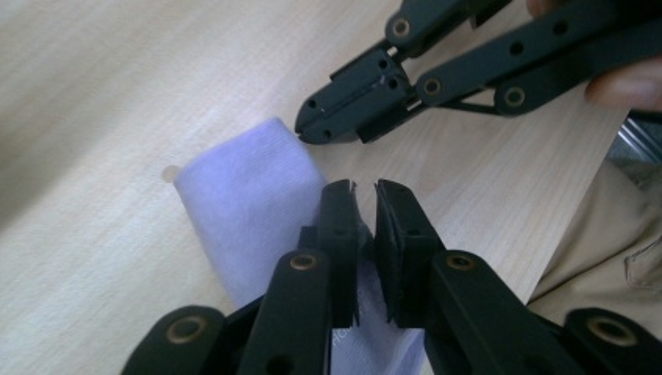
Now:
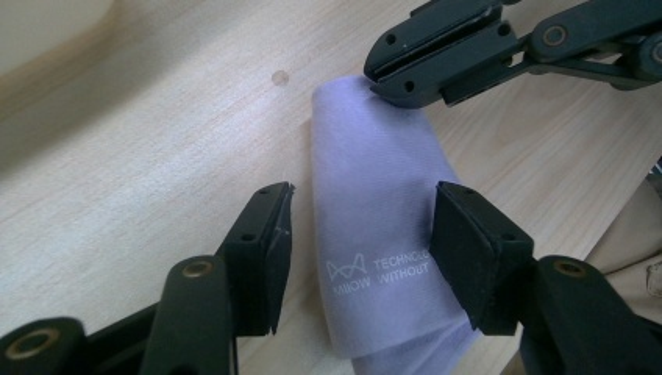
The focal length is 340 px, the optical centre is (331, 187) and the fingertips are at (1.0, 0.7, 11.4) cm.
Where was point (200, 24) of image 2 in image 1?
[74, 133]
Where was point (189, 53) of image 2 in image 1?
[65, 168]
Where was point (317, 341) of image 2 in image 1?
out of view
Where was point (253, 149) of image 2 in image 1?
[152, 256]
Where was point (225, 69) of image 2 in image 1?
[108, 177]
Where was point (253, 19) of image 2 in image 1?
[133, 116]
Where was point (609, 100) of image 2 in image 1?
[539, 118]
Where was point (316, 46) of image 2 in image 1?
[207, 130]
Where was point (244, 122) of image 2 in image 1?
[137, 230]
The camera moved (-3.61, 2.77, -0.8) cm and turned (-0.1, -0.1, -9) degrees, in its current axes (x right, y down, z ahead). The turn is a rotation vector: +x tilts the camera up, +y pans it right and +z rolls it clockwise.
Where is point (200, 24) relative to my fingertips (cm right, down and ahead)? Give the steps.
Match in image 1: (74, 133)
Lens distortion: small
Corrected for the turn = (74, 133) rotated by (0.1, 0.1, 9) degrees = (86, 93)
Disparity in x = 86 - 200 = -114 px
Pixels from centre = 86 - 331 = -245 px
Depth = (focal length × move right - pixels from centre × move ahead) / disparity = (340 × (-3.61) - (-245) × (-0.8)) / (-114) = (-1227.4 - 196) / (-114) = -1423.4 / (-114) = 12.5 cm
Right of the camera = (x - centre x) × depth / focal length = (200 - 331) × 12.5 / 340 = -4.8 cm
Down from the camera = (y - centre y) × depth / focal length = (24 - 187) × 12.5 / 340 = -6.0 cm
Offset = (right, down, depth) - fingertips = (-4.8, -6.0, 12.5) - (1.0, 0.7, 11.4) = (-5.8, -6.7, 1.1) cm
Is that point where the fingertips would close? no
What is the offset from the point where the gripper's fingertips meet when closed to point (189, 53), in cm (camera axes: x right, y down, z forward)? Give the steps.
Match in image 1: (65, 168)
Lens distortion: small
Corrected for the turn = (65, 168) rotated by (0.1, 0.1, 9) degrees = (72, 126)
Disparity in x = 72 - 189 = -117 px
Pixels from centre = 72 - 331 = -259 px
Depth = (focal length × move right - pixels from centre × move ahead) / disparity = (340 × (-3.61) - (-259) × (-0.8)) / (-117) = (-1227.4 - 207.2) / (-117) = -1434.6 / (-117) = 12.3 cm
Right of the camera = (x - centre x) × depth / focal length = (189 - 331) × 12.3 / 340 = -5.1 cm
Down from the camera = (y - centre y) × depth / focal length = (53 - 187) × 12.3 / 340 = -4.8 cm
Offset = (right, down, depth) - fingertips = (-5.1, -4.8, 12.3) - (1.0, 0.7, 11.4) = (-6.1, -5.5, 0.9) cm
Is that point where the fingertips would close? no
